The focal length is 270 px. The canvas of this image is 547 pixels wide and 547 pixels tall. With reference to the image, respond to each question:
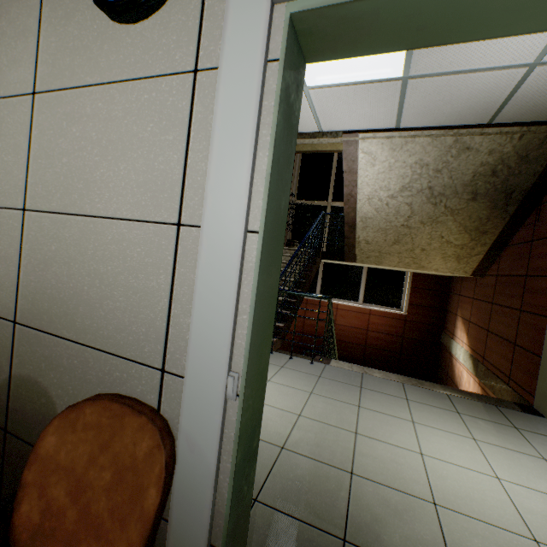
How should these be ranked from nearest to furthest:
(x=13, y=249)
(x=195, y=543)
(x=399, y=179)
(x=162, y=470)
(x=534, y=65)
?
1. (x=162, y=470)
2. (x=195, y=543)
3. (x=13, y=249)
4. (x=534, y=65)
5. (x=399, y=179)

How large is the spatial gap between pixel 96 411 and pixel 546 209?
5.21 meters

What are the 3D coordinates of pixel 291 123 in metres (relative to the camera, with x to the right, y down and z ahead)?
(0.06, -0.49, 0.90)

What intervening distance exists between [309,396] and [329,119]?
11.1 feet

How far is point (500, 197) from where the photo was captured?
12.9 ft

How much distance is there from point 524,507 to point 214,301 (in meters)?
2.47

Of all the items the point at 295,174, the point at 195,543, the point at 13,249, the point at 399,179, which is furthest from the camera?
the point at 295,174

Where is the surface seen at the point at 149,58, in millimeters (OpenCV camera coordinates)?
(-423, -736, 936)

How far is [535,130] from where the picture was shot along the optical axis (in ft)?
10.3

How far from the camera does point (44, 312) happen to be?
113 centimetres

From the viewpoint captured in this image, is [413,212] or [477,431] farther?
[413,212]

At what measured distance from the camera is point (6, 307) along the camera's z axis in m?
1.21

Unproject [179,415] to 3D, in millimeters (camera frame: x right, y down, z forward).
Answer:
(-306, 465, 894)

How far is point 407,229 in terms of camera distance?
499cm

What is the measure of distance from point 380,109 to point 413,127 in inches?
24.7

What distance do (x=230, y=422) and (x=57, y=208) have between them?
1.06m

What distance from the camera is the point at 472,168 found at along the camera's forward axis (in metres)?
3.72

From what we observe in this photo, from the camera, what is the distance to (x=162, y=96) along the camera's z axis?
92 cm

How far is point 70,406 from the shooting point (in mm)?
805

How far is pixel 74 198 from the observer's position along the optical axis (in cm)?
106

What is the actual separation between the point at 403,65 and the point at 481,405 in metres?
3.72

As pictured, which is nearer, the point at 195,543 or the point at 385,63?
the point at 195,543
